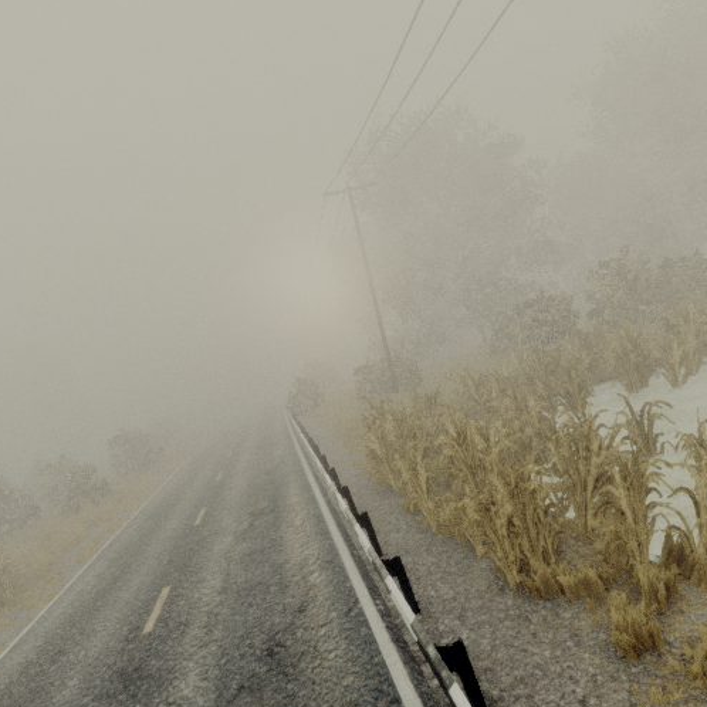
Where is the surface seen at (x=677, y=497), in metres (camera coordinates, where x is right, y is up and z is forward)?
(5.85, -2.61, 7.86)

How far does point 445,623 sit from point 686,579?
290cm

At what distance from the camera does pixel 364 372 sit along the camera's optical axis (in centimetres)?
2727

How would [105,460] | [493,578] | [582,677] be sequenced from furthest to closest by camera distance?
1. [105,460]
2. [493,578]
3. [582,677]

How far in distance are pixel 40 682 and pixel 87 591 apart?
4105mm

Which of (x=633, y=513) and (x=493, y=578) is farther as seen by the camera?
(x=493, y=578)

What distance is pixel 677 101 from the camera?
27.3m

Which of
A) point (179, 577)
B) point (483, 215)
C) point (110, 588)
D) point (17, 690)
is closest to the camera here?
point (17, 690)

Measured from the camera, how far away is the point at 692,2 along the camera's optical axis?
26.5 meters

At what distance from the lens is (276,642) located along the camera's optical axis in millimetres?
6112

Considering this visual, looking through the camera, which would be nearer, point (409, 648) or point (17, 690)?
point (409, 648)

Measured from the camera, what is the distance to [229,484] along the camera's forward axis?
686 inches

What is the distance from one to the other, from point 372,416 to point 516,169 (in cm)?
2698

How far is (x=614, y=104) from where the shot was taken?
29.1 m

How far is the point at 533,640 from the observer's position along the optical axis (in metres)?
4.80

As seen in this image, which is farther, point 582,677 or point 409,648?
point 409,648

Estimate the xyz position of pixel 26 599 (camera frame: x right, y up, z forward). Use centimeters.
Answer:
(-942, -714, 1295)

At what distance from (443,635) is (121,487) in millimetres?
28969

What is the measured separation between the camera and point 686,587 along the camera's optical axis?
4.86 meters

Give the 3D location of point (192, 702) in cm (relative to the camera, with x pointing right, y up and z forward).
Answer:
(-199, -434, 543)

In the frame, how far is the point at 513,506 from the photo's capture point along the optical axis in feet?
18.7
